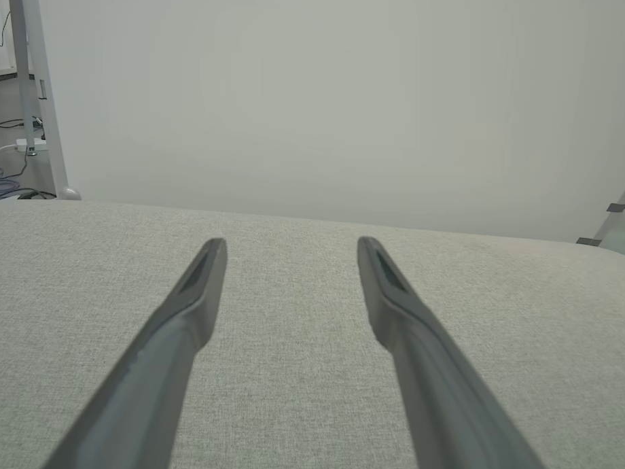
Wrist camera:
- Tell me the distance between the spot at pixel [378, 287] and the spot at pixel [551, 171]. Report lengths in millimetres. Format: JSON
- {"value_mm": 802}
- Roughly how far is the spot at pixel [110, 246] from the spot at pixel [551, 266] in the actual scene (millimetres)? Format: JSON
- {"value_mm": 562}
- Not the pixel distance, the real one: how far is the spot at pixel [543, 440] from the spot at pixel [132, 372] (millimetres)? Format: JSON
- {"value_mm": 290}
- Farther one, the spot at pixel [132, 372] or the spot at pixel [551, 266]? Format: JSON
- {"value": "spot at pixel [551, 266]"}
